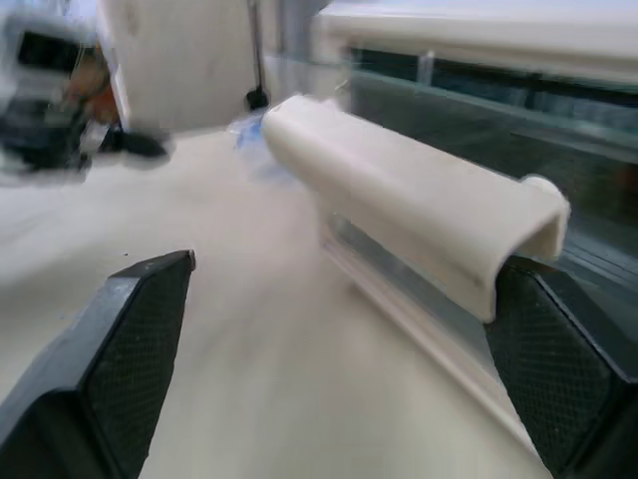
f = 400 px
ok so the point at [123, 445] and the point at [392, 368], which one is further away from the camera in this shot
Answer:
the point at [392, 368]
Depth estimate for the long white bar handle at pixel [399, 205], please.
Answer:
about 10.3 cm
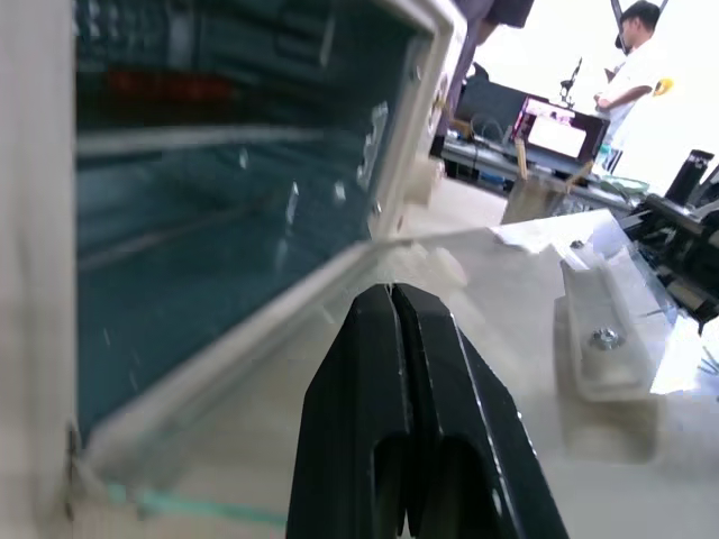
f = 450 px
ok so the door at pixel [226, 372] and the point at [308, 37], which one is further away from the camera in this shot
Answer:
the point at [308, 37]
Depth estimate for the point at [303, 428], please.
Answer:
about 6.5 cm
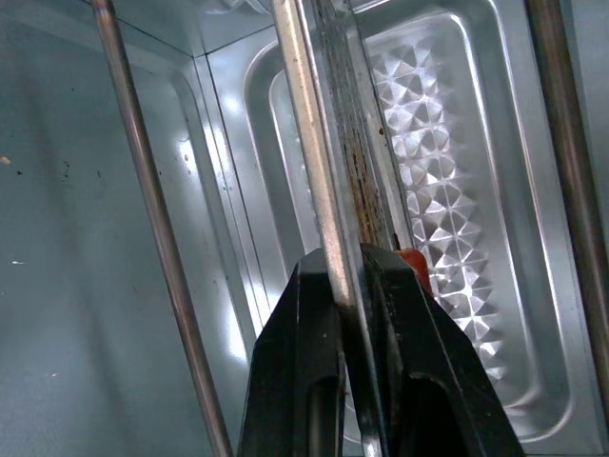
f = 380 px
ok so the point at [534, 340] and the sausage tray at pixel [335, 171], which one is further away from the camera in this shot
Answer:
the point at [534, 340]
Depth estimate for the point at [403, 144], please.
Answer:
about 22.0 cm
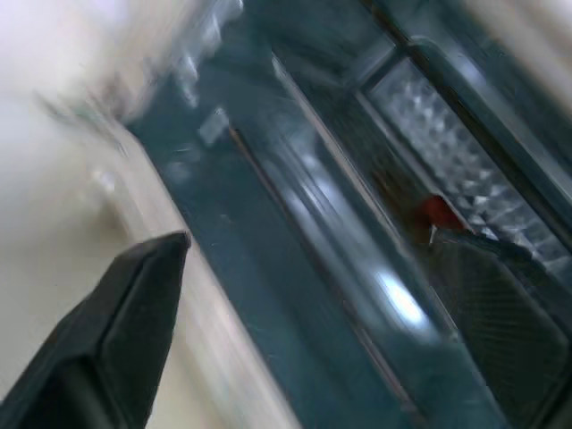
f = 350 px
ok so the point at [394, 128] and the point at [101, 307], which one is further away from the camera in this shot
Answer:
the point at [394, 128]
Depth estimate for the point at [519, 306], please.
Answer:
about 6.5 cm
